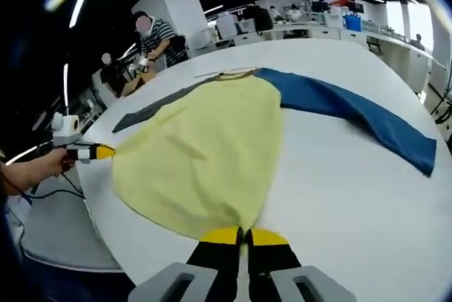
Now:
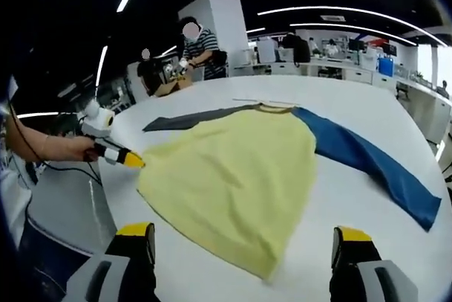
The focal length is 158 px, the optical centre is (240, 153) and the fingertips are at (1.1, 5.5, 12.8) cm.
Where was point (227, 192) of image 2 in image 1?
[191, 167]
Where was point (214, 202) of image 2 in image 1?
[181, 182]
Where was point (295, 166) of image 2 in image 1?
[260, 125]
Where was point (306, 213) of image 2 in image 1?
[279, 171]
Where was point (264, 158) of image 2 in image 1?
[225, 124]
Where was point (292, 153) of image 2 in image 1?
[256, 113]
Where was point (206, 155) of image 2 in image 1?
[169, 136]
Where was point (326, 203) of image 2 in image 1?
[301, 158]
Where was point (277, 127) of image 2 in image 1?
[238, 92]
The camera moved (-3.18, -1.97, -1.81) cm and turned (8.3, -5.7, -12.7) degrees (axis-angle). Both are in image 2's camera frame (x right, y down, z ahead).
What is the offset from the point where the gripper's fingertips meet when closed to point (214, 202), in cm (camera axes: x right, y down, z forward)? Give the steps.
Match in image 1: (181, 182)
Lens distortion: too large to triangulate
Depth ≈ 21.3 cm
Right of the camera ≈ -3.6 cm
Down from the camera ≈ 7.0 cm
Offset = (right, down, depth) − fingertips = (-3.6, 7.0, 21.3) − (1.1, 5.5, 12.8) = (-4.7, 1.5, 8.5) cm
Between the fingers? no
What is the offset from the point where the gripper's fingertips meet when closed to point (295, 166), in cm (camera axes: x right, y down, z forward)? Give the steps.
Match in image 1: (260, 125)
Lens distortion: too large to triangulate
Depth ≈ 23.7 cm
Right of the camera ≈ 8.7 cm
Down from the camera ≈ 2.1 cm
Offset = (right, down, depth) − fingertips = (8.7, 2.1, 23.7) − (1.1, 5.5, 12.8) = (7.6, -3.4, 10.9) cm
Between the fingers? no
